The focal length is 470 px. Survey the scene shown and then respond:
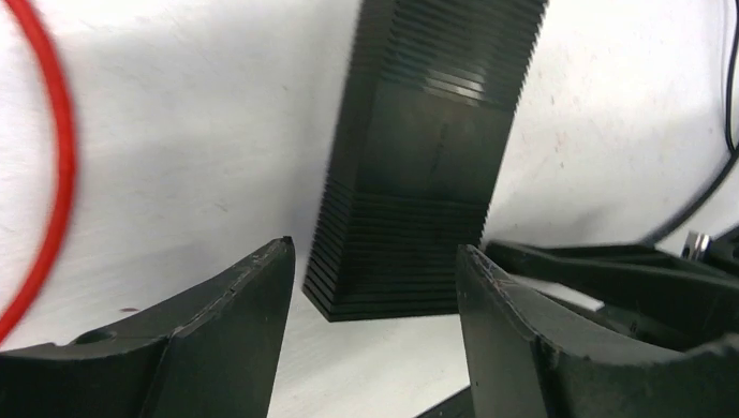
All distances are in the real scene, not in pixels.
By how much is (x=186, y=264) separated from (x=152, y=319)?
8.7 cm

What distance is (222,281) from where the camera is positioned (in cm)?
10.7

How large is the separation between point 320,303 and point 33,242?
0.311ft

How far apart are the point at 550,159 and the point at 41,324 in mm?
227

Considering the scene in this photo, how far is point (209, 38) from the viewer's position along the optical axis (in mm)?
150

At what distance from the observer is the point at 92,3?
134 mm

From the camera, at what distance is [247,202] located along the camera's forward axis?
173 millimetres

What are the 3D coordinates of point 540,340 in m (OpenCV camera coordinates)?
(0.027, 0.021, 0.072)

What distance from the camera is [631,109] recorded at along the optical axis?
25.6 cm

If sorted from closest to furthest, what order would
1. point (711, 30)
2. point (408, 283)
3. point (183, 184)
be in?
point (183, 184) → point (408, 283) → point (711, 30)

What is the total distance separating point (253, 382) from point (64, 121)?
0.094 meters

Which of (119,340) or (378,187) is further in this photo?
(378,187)

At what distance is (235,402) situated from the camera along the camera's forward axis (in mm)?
100

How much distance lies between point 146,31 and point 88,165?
45 mm

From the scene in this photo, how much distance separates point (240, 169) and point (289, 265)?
0.141 ft

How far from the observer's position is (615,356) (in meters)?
0.059

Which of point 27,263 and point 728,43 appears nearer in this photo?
point 27,263

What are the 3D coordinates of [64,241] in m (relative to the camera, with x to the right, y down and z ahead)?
(-0.096, 0.010, 0.150)

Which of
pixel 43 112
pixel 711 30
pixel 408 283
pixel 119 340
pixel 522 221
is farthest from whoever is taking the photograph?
pixel 711 30

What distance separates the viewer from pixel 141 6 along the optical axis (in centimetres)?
13.9

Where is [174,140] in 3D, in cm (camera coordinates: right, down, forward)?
(-6.4, -2.3, 15.5)

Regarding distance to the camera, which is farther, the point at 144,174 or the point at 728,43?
the point at 728,43

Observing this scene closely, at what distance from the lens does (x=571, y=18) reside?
216 millimetres
